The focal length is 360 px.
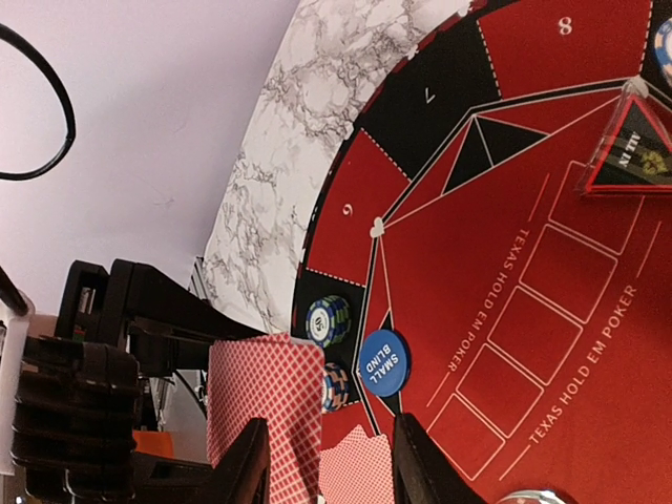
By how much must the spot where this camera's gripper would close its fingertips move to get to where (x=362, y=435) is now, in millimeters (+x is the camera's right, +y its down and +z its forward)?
(26, 90, 157)

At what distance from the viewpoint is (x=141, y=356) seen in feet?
1.407

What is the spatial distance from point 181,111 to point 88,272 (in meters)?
0.499

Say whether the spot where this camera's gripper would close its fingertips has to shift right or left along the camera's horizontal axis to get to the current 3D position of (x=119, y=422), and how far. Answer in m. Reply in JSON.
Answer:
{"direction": "left", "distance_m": 0.039}

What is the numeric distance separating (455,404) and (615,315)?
0.107 meters

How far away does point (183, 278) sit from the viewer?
0.707 m

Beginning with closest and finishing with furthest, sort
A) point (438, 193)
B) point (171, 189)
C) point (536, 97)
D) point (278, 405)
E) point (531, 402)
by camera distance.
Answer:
point (278, 405), point (531, 402), point (536, 97), point (438, 193), point (171, 189)

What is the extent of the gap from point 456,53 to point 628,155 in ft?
0.502

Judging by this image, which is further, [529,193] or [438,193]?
[438,193]

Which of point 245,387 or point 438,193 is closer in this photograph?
point 245,387

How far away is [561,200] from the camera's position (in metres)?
0.163

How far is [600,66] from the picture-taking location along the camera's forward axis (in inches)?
5.68

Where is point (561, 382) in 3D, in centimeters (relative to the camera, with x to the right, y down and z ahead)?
(11.7, 6.7, 14.7)

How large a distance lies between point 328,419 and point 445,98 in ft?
0.895

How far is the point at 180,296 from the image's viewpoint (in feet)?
0.456

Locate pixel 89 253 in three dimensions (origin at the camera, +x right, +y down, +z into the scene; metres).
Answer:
(-0.447, 0.009, 0.583)

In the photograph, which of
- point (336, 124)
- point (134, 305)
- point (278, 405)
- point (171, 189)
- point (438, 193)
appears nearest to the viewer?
point (278, 405)

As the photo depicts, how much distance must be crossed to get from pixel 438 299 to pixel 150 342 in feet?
1.288

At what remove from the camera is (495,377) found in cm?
17.9

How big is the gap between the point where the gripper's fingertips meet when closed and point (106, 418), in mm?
62

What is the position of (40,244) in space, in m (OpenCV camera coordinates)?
(-0.528, -0.009, 0.523)

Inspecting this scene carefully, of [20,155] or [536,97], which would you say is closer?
[536,97]

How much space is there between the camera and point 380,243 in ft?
0.896

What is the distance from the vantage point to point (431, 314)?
0.224 m

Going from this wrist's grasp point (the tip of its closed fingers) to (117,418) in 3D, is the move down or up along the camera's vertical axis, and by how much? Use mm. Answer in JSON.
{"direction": "up", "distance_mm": 21}

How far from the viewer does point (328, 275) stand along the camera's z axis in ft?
1.051

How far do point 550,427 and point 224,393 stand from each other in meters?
0.161
